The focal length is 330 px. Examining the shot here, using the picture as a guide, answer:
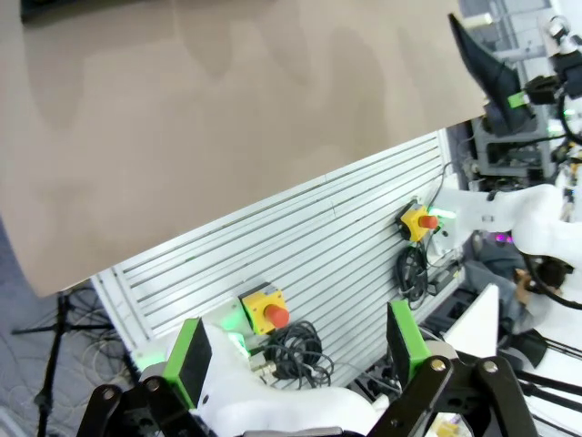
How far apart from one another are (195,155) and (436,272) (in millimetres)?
880

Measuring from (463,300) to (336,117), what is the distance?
2316 mm

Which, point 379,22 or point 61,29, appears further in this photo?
point 379,22

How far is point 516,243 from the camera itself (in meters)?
0.715

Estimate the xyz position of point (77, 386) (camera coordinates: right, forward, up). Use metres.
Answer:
(-0.932, 1.079, -0.699)

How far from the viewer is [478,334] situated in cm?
111.3

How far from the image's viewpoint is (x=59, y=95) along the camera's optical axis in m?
0.326

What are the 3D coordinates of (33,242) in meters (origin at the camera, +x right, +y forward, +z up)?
(-0.336, 0.330, -0.024)

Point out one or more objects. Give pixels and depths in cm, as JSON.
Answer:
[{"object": "held shoe", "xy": [486, 64], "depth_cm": 50.0}, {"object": "slatted panel", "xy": [300, 246], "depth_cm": 72.6}]

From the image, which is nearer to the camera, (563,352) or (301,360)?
(301,360)

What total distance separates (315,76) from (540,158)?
2.436 metres

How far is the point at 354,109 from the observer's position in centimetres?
59.0

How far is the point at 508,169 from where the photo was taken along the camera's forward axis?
2226mm

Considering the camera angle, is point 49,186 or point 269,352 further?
point 269,352

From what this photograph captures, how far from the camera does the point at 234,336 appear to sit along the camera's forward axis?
0.623m

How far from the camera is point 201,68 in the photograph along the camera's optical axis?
42.9 centimetres

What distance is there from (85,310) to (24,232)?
920 millimetres

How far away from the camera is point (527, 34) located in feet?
8.505
